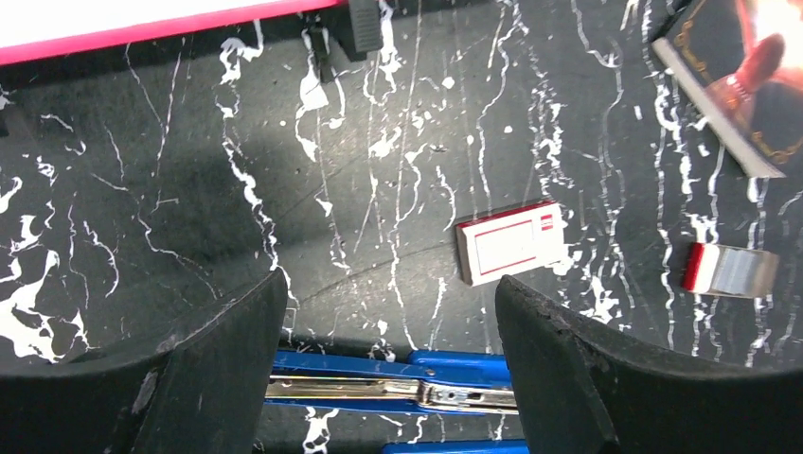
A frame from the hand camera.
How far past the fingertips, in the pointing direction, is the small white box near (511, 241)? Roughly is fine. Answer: 3 inches.
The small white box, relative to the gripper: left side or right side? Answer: Right.
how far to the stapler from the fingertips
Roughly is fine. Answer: 5 inches.
